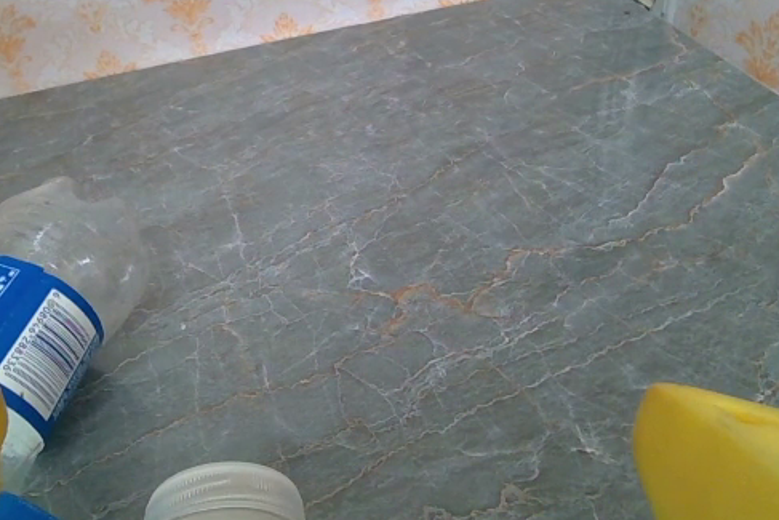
> To reach the ribbed white cap at column 223, row 514 from the image centre, should the gripper move towards or away from the image's left edge?
1) towards
2) away from
1)
> Is a leftward sweep from the image centre the one that risks meeting the ribbed white cap at column 223, row 514?
1) no
2) yes
2)
